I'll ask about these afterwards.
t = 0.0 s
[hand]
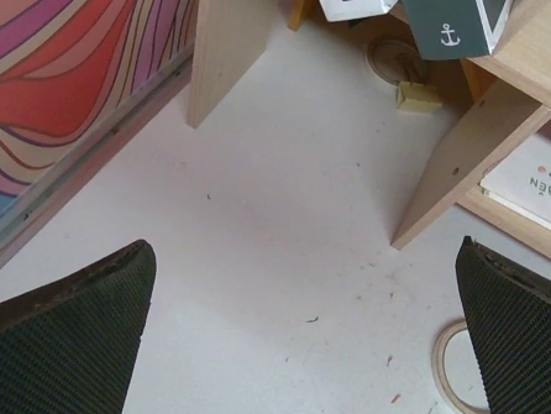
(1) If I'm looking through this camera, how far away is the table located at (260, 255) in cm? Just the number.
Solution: 46.8
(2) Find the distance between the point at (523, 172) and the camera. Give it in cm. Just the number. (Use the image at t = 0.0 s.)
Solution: 40.1
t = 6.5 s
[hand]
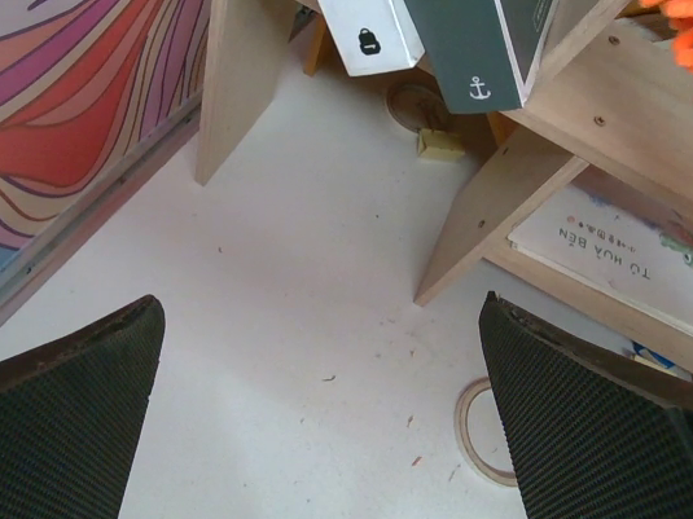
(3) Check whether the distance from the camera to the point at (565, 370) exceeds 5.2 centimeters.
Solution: yes
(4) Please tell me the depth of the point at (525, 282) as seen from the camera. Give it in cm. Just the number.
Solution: 56.4
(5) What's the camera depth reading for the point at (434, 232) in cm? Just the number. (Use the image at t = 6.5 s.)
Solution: 55.9
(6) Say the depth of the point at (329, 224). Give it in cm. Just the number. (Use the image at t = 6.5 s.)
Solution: 52.2
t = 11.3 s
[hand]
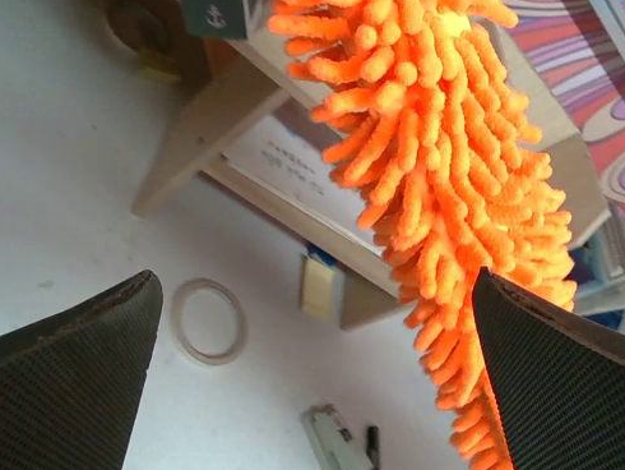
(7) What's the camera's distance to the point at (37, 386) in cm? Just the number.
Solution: 8.6
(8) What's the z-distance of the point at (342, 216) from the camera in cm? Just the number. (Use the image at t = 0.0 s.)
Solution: 50.5
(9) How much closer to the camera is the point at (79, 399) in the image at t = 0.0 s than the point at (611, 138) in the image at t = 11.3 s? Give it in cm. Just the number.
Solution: 76.1
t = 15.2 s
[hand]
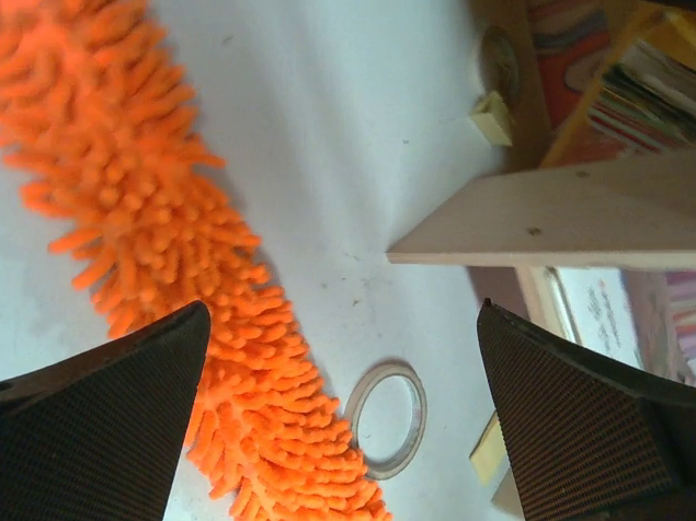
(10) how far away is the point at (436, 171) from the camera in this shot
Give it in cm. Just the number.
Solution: 40.5
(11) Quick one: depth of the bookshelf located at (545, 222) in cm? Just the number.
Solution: 29.5
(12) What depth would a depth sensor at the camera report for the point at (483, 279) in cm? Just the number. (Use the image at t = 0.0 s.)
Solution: 12.4
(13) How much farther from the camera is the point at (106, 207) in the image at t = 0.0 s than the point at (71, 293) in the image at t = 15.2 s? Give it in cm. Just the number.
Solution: 24.1
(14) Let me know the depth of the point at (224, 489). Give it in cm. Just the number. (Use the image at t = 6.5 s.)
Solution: 38.6
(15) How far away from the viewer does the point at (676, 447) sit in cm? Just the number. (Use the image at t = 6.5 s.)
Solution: 6.9
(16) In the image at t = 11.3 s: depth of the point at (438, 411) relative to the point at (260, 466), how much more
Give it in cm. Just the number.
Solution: 25.9
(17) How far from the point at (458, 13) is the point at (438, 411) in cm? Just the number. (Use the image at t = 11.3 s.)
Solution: 72.1
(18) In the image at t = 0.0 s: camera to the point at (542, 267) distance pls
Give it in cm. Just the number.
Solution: 52.7
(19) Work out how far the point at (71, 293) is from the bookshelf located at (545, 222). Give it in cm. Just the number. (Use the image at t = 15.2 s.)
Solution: 29.0
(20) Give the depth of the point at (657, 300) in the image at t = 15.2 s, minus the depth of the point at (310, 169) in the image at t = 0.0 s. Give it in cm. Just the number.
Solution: -12.4
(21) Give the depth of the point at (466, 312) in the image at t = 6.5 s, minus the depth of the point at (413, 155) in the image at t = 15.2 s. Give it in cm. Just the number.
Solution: 14.0
